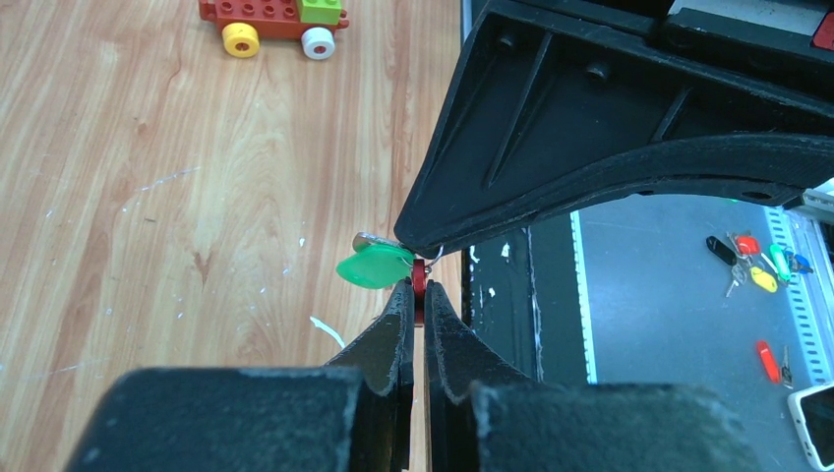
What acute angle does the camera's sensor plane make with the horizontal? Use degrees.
28°
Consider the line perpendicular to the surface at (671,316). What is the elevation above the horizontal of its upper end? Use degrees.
90°
